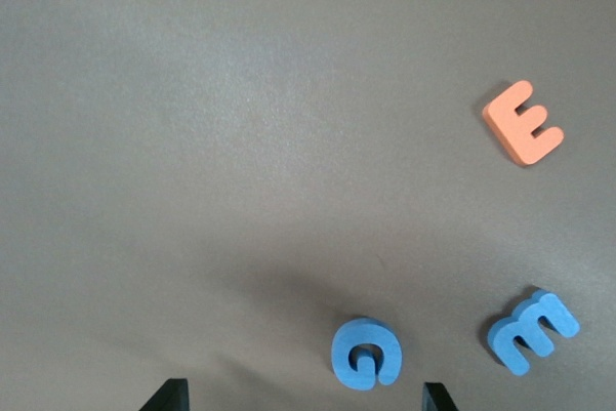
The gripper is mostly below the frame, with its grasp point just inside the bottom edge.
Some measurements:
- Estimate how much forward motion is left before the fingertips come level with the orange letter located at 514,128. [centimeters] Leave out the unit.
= 1.0
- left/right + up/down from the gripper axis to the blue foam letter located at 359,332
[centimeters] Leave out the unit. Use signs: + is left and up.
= (-2.3, +2.4)
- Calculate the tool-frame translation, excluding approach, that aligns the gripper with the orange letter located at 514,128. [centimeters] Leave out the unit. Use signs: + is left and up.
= (-8.7, +11.3)
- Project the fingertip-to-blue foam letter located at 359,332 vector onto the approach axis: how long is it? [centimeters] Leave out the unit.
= 1.5
